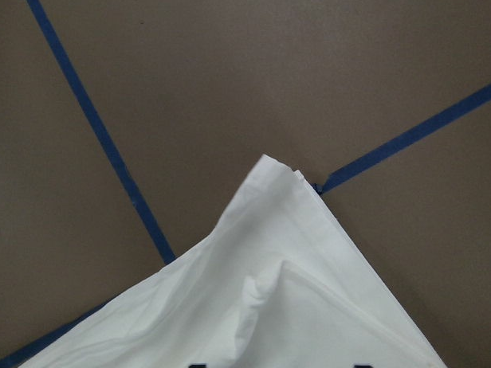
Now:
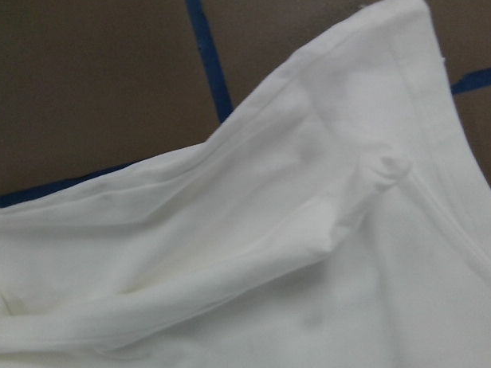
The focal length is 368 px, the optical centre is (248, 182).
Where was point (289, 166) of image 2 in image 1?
[215, 281]
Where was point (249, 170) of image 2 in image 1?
[187, 291]
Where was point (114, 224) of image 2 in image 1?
[103, 353]
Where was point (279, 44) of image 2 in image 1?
[187, 188]
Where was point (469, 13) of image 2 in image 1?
[319, 127]
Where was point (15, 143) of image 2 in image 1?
[24, 307]
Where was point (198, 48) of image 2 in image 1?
[131, 207]
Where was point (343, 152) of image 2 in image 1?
[250, 261]
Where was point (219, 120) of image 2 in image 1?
[159, 256]
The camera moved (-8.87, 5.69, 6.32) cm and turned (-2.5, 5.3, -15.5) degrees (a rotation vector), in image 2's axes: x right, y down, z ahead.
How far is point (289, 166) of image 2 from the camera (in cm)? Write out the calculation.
Same point in image 1: (215, 281)
Lens distortion: small
Corrected for the turn = (215, 281) rotated by (2.5, -5.3, 15.5) degrees = (158, 249)
Disparity in x = 158 - 289 = -131 px
Pixels from centre = 158 - 248 = -90 px
Depth = (focal length * move right - pixels from centre * move ahead) / disparity = (368 * (-8.87) - (-90) * 6.32) / (-131) = (-3264.16 - (-568.8)) / (-131) = -2695.36 / (-131) = 20.6 cm
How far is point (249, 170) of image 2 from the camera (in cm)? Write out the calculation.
Same point in image 1: (187, 291)
Lens distortion: small
Corrected for the turn = (187, 291) rotated by (2.5, -5.3, 15.5) degrees = (127, 251)
Disparity in x = 127 - 249 = -122 px
Pixels from centre = 127 - 248 = -121 px
Depth = (focal length * move right - pixels from centre * move ahead) / disparity = (368 * (-8.87) - (-121) * 6.32) / (-122) = (-3264.16 - (-764.72)) / (-122) = -2499.44 / (-122) = 20.5 cm
